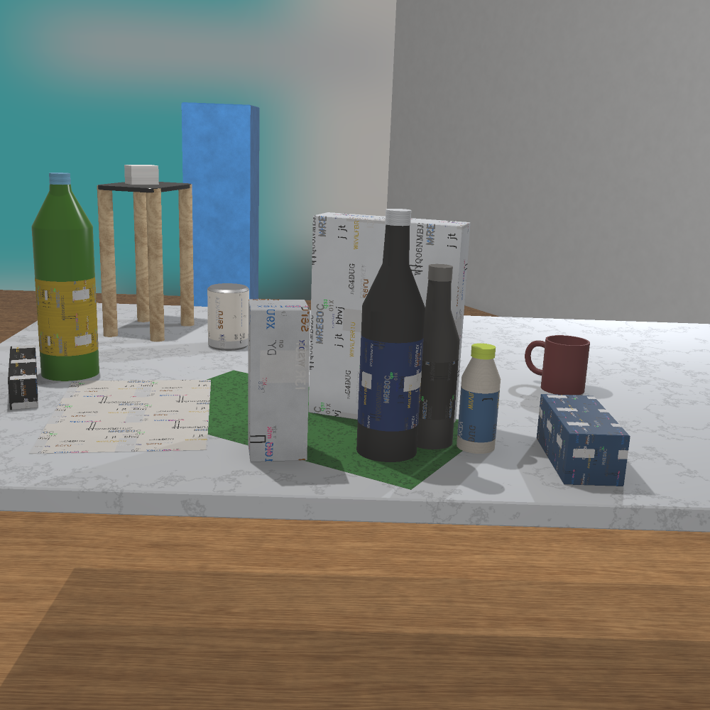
Question: Need to know how much deeper the block at x=141, y=175 is than the bottle at x=479, y=402. In feet, please. Format: JSON
Answer: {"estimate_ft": 1.6}

Question: Need to know how much deeper the mug at x=561, y=363 is than the point at x=610, y=417. In feet, please. Format: JSON
Answer: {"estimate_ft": 0.9}

Question: Need to know how much deeper the point at x=194, y=218 is than the point at x=339, y=590. In feet, please. Format: JSON
Answer: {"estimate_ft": 4.0}

Question: Need to know how much deeper the point at x=108, y=363 is than the point at x=573, y=402. In feet, please. Format: JSON
Answer: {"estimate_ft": 1.1}

